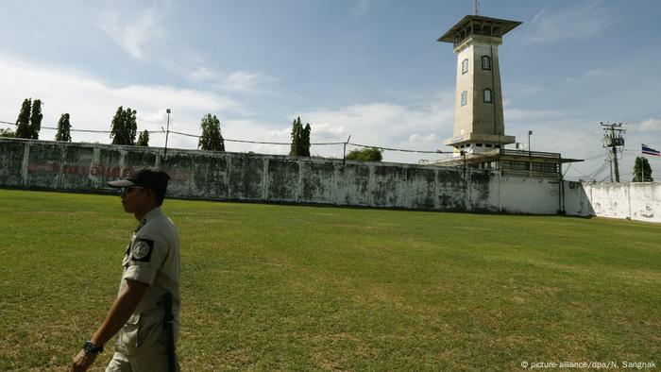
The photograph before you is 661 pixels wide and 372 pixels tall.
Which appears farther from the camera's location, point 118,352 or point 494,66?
point 494,66

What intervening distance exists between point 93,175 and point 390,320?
30574mm

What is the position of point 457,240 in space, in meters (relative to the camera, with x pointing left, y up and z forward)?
(-3.77, -1.61, 11.83)

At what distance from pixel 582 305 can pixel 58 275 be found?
730 cm

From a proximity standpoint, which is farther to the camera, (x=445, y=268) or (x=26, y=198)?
(x=26, y=198)

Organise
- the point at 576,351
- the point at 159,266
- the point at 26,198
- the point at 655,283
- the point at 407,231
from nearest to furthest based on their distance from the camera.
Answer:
the point at 159,266 < the point at 576,351 < the point at 655,283 < the point at 407,231 < the point at 26,198

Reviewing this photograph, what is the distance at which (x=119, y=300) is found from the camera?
2.04m

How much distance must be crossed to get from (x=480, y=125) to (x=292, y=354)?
4406 cm

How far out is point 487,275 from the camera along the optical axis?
7.13 m

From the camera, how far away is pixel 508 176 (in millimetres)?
34906

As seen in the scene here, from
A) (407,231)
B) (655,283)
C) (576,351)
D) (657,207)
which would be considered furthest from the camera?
(657,207)

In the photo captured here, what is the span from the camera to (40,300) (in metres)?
4.52

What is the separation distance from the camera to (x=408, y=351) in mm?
3828

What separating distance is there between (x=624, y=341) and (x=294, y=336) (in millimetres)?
3587

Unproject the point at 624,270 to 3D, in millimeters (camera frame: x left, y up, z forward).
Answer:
(-6109, -1755, 8281)

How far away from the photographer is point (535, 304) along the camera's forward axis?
218 inches

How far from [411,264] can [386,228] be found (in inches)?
272

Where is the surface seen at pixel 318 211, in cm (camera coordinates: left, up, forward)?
(66, -144, 2214)

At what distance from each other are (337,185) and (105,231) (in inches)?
893

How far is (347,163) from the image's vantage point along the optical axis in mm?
31734

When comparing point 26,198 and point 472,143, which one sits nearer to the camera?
point 26,198

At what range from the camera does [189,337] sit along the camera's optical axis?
152 inches

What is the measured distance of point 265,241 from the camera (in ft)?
31.6
